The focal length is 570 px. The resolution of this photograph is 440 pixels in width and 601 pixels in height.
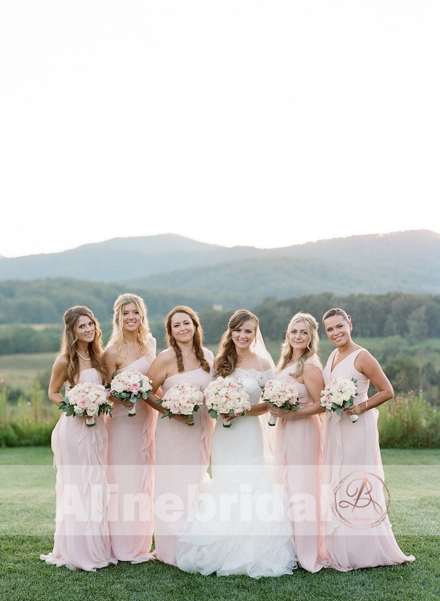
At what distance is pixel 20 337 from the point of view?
28.3m

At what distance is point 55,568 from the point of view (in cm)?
563

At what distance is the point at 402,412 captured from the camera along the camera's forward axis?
12.8 metres

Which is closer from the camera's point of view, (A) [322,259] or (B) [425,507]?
(B) [425,507]

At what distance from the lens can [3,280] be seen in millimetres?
39281

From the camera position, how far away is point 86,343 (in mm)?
6004

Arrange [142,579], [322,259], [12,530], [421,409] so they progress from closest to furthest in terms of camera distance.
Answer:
[142,579] < [12,530] < [421,409] < [322,259]

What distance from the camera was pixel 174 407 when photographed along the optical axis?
548cm

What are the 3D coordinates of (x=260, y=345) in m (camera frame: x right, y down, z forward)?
(0.45, 0.50, 6.27)

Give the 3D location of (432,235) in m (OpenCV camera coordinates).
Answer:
(13.04, -4.02, 35.00)

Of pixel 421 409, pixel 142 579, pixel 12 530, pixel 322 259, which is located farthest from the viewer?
pixel 322 259

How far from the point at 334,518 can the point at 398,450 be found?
7.43 meters

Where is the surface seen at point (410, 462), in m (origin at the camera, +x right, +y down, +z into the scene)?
(3.73, 3.17, 11.16)

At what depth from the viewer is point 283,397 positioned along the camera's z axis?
5.36 m

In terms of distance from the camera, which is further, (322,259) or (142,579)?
(322,259)

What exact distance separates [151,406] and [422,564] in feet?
10.3

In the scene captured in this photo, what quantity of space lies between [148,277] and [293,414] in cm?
4148

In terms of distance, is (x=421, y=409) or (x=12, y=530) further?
(x=421, y=409)

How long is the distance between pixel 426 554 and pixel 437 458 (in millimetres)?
5965

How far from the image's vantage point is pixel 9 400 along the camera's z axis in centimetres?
1612

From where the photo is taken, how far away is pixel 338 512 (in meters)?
5.50

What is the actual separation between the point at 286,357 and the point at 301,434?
31.4 inches

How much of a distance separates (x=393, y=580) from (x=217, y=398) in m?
2.32
